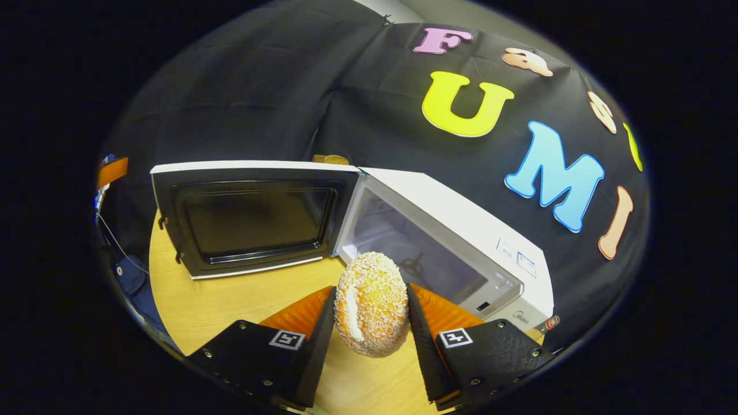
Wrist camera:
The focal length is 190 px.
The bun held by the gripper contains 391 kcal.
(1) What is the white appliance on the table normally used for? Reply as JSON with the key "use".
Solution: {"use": "heating food"}
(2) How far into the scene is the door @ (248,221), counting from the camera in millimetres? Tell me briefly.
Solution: In camera coordinates, the door @ (248,221) has a depth of 260 mm.
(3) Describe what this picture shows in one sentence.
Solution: A gripper holds a seed-covered bun in front of an open white microwave on a wooden table, with colorful letters on a black cloth behind it.
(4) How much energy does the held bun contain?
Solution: 391 kcal
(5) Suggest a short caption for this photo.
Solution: Gripper holding a bun by an open microwave
